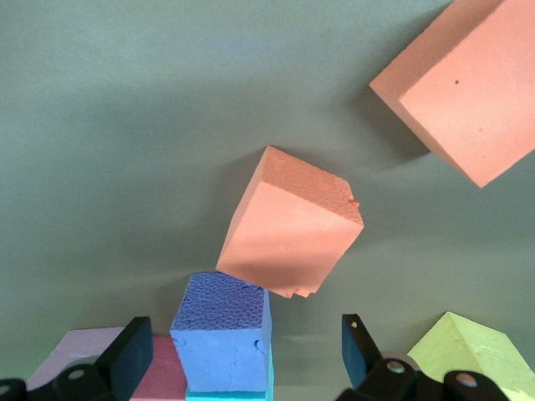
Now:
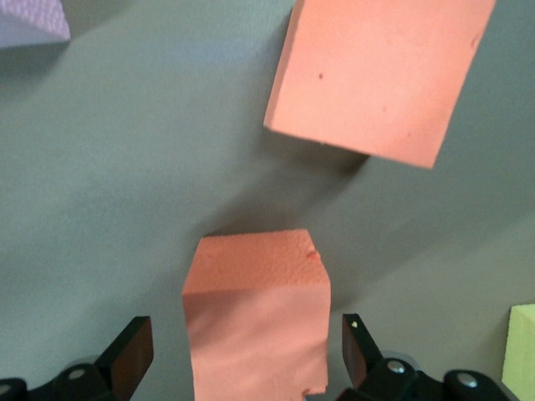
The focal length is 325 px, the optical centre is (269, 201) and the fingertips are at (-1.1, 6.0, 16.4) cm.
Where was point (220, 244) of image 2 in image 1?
[283, 159]
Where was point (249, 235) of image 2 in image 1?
[305, 163]
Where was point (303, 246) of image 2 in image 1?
[346, 193]
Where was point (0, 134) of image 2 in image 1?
out of view
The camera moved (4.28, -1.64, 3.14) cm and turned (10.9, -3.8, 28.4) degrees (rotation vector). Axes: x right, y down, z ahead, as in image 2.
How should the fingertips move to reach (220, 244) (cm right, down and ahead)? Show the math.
Same point in image 1: (283, 159)
Lens distortion: small
With the camera's turn undone = (283, 159) rotated by (-10.9, 3.8, -28.4) degrees = (297, 212)
Disparity in x = 297 - 220 = 77 px
Pixels from centre = 297 - 269 = 28 px
Depth = (focal length * move right - pixels from centre * move ahead) / disparity = (325 * 4.28 - 28 * 3.14) / 77 = (1391 - 87.92) / 77 = 1303.08 / 77 = 16.9 cm
Right of the camera = (x - centre x) * depth / focal length = (220 - 269) * 16.9 / 325 = -2.5 cm
Down from the camera = (y - centre y) * depth / focal length = (244 - 201) * 16.9 / 325 = 2.2 cm
From the fingertips = (right, down, depth) - fingertips = (-2.5, 2.2, 16.9) - (-1.1, 6.0, 16.4) = (-1.4, -3.8, 0.5) cm
Would the fingertips close on that exact spot? no
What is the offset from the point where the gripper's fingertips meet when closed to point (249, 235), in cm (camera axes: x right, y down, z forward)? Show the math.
Same point in image 1: (305, 163)
Lens distortion: small
With the camera's turn undone = (305, 163) rotated by (-10.9, 3.8, -28.4) degrees = (318, 205)
Disparity in x = 318 - 249 = 69 px
Pixels from centre = 318 - 269 = 49 px
Depth = (focal length * move right - pixels from centre * move ahead) / disparity = (325 * 4.28 - 49 * 3.14) / 69 = (1391 - 153.86) / 69 = 1237.14 / 69 = 17.9 cm
Right of the camera = (x - centre x) * depth / focal length = (249 - 269) * 17.9 / 325 = -1.1 cm
Down from the camera = (y - centre y) * depth / focal length = (235 - 201) * 17.9 / 325 = 1.9 cm
From the fingertips = (right, down, depth) - fingertips = (-1.1, 1.9, 17.9) - (-1.1, 6.0, 16.4) = (0.0, -4.1, 1.5) cm
Would the fingertips close on that exact spot? no
